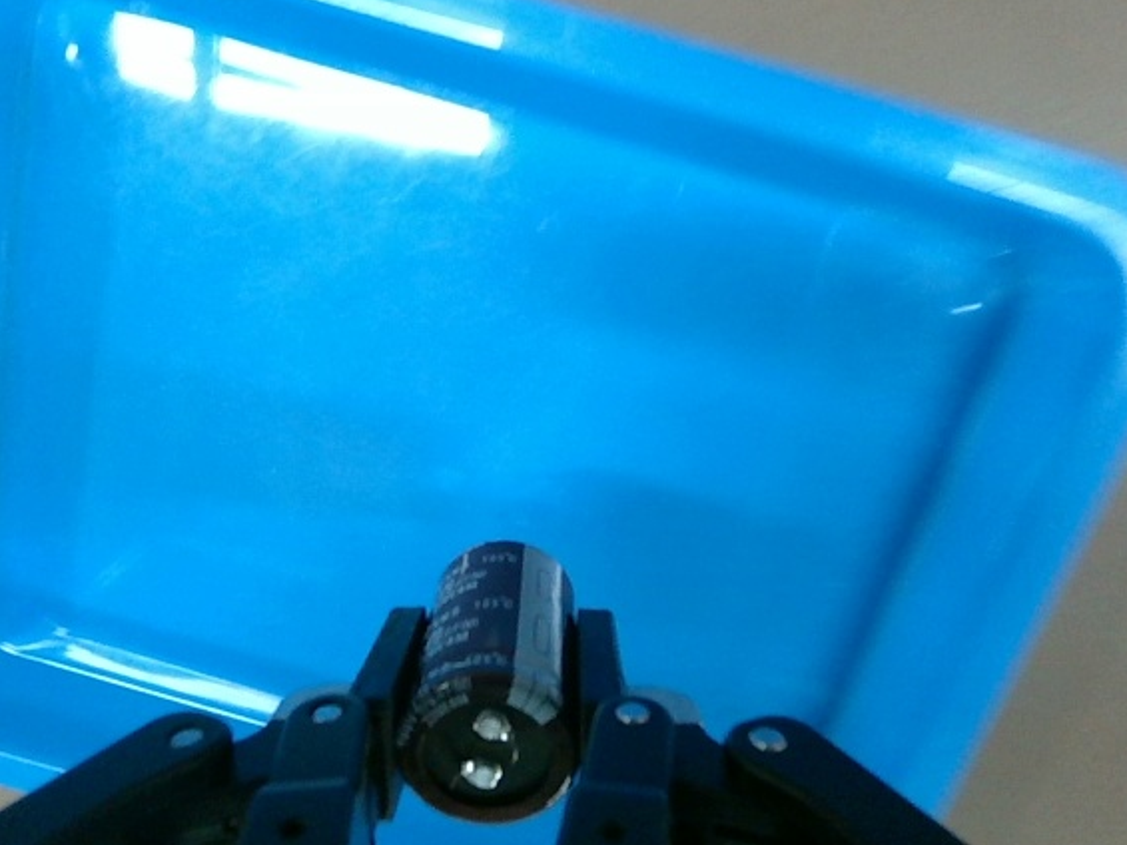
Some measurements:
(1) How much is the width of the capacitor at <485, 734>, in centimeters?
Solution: approx. 2.4 cm
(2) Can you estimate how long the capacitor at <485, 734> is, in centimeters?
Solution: approx. 5.3 cm
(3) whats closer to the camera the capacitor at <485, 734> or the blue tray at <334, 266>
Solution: the capacitor
